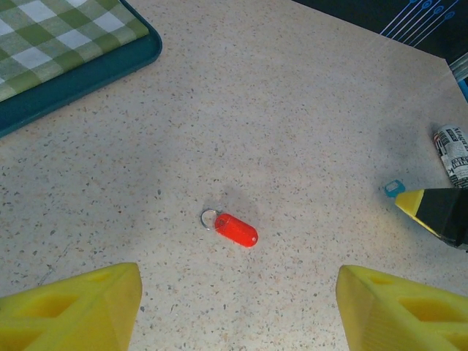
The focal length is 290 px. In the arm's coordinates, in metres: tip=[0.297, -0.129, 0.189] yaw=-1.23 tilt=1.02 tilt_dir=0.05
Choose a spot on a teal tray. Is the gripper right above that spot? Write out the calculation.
Teal tray: pixel (42, 99)
Where the gripper would land: (149, 305)
Offset right in the image ≈ -0.127 m
Offset up in the image ≈ 0.174 m
Image right, in the arm's axes = (cos(yaw), sin(yaw)) = (cos(-1.23), sin(-1.23)) = (0.334, -0.942)
Image up, in the arm's axes = (-sin(yaw), cos(yaw)) = (0.942, 0.334)
Move = offset right × image right + offset up × image up = -0.127 × (0.334, -0.942) + 0.174 × (0.942, 0.334) = (0.121, 0.178) m
Target = tip + move = (0.297, -0.129) + (0.121, 0.178) = (0.418, 0.049) m
Distance to move = √(0.121² + 0.178²) = 0.215 m
Lined up (within 0.02 m)? 0.215 ≥ 0.02, so no
